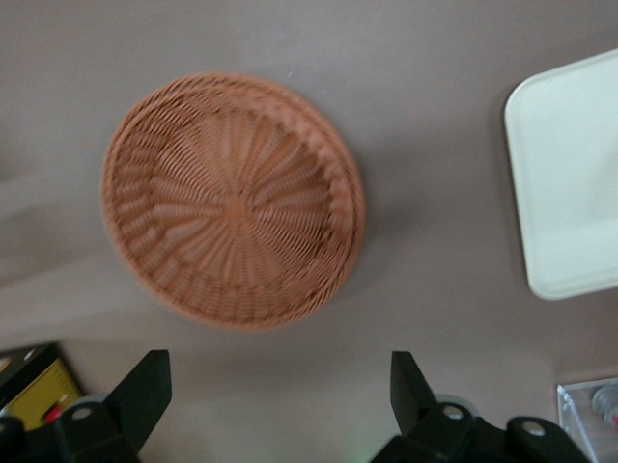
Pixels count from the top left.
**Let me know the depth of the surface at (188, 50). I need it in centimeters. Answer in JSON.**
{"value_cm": 40.4}

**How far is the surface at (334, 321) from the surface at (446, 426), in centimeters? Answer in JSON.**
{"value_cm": 41.8}

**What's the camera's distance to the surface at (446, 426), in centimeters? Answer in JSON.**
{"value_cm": 9.8}

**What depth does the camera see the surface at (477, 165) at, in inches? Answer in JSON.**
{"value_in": 16.6}

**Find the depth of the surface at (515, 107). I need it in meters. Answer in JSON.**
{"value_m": 0.395}

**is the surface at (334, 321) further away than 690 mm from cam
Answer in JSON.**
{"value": false}

